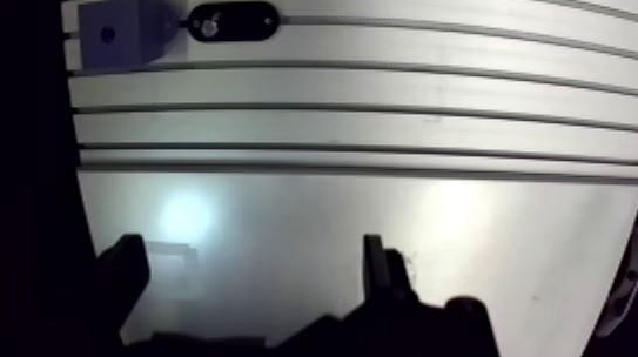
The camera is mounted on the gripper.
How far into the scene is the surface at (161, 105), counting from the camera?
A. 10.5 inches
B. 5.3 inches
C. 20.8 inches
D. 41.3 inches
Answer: C
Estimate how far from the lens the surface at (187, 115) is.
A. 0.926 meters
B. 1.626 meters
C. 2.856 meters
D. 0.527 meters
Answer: D
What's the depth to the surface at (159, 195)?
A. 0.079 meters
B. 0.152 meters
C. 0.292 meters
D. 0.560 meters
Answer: D
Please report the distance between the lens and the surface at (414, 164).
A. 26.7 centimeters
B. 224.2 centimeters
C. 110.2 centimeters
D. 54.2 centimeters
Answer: D
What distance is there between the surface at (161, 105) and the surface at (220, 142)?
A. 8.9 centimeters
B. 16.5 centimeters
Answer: A
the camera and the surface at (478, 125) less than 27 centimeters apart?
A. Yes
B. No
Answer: B
